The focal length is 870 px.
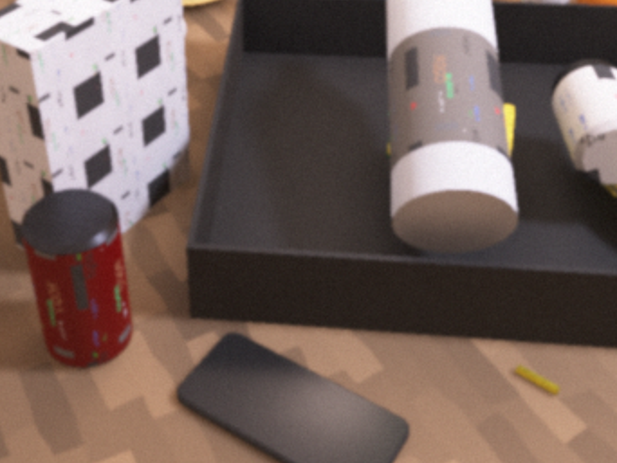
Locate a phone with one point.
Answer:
[296, 417]

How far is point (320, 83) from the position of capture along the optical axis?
36.22 inches

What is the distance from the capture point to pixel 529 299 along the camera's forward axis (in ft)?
2.111

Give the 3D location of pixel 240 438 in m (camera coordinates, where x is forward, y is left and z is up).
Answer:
(0.594, 0.046, -0.138)

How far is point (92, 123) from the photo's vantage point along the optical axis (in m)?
0.642

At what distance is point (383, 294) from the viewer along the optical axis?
0.646 m

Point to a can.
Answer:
(78, 276)

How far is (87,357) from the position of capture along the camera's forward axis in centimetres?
61.9

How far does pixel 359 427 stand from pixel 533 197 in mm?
302

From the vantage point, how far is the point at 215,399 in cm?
60.9

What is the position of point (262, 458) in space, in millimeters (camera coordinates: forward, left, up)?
(587, 31, -149)

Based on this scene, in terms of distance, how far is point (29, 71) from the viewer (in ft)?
1.860

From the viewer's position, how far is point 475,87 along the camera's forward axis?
0.659 meters
